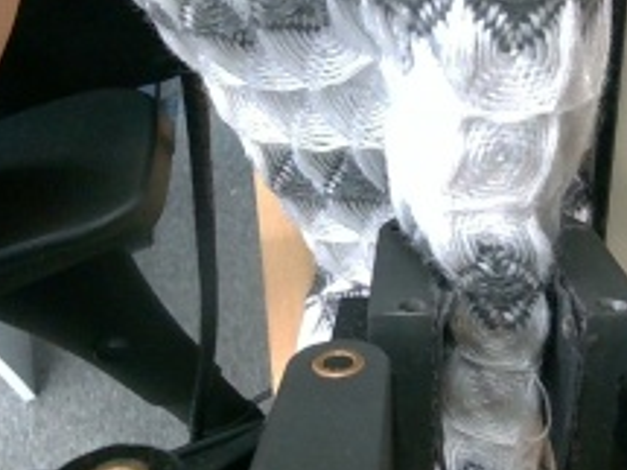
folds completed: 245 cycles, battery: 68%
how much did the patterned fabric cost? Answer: i can't tell what it cost from a photo.
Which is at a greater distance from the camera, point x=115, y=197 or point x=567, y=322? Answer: Point x=115, y=197.
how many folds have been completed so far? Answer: 245 cycles have been completed.
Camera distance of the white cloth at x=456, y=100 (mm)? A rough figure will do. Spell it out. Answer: Sixty-nine millimetres.
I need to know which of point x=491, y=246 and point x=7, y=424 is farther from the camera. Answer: Point x=7, y=424.
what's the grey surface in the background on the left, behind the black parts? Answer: it looks like a grey carpeted floor.
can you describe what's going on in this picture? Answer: a white and dark grey patterned fabric hangs down from the top, and its lower end is bunched between two black gripper jaws. to the left there's a smooth black plastic or metal piece with a curved edge and a black strut or cable near it. behind it all you can see grey carpet-like flooring and a strip of tan, wood-coloured material.
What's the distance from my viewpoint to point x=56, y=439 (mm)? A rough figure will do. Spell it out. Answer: One thousand two hundred seventeen millimetres.
